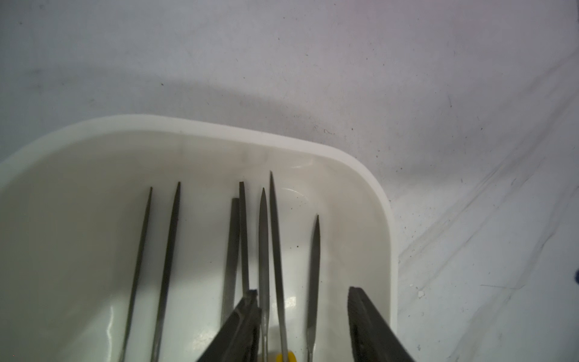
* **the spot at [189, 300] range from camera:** 13.1 cm
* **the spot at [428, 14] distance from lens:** 22.8 cm
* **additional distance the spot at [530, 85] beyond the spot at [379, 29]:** 10.2 cm
